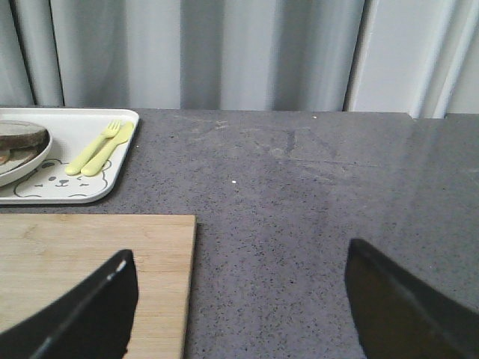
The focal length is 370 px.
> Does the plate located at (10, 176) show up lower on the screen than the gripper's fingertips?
no
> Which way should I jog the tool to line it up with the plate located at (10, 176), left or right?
left
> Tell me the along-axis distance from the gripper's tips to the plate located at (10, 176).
approx. 328mm
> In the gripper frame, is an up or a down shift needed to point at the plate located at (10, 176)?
down
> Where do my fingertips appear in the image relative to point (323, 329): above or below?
above
